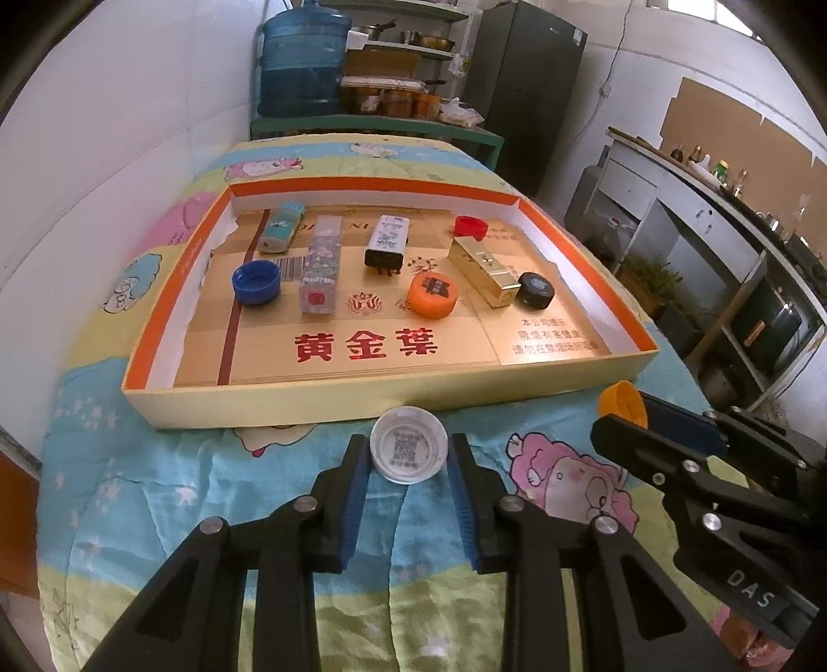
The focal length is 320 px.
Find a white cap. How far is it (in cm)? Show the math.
Position in the image: (409, 442)
Edges: (408, 406), (408, 484)
Apparent size = 484 - 406 = 78 px
Real size ≈ 3.1 cm
Depth = focal length · real size / apparent size = 320 · 3.1 / 78 = 12.7 cm
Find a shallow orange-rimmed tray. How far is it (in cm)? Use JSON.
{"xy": [208, 362], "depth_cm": 14.2}
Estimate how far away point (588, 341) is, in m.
0.206
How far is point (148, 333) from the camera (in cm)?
11.3
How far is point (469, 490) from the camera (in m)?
0.082
